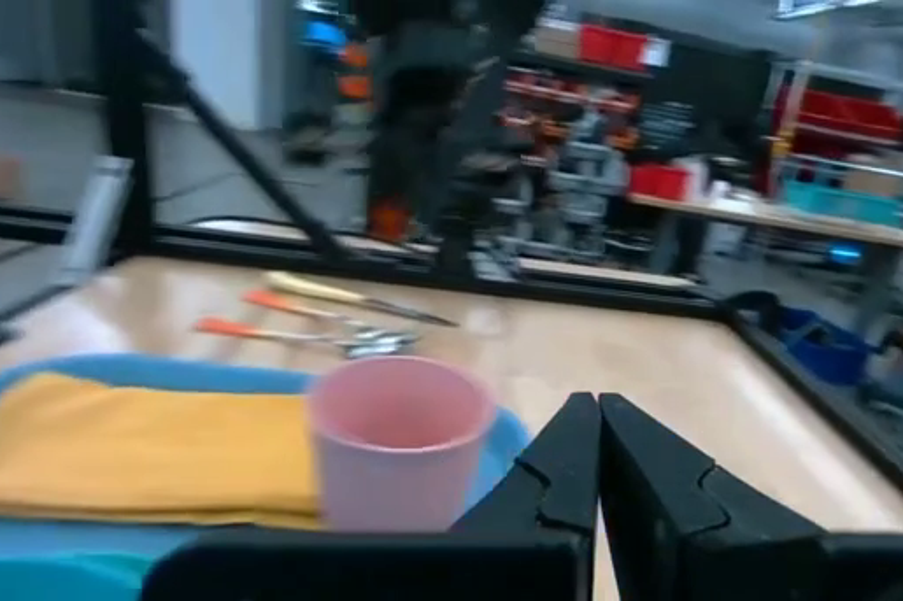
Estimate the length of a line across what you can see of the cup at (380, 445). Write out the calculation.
Actual span ≈ 6.6 cm
Endpoints: (314, 445), (483, 445)
Span in the image = 483 - 314 = 169 px
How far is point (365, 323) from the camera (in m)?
0.549
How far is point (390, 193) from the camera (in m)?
0.404
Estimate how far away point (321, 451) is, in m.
0.223
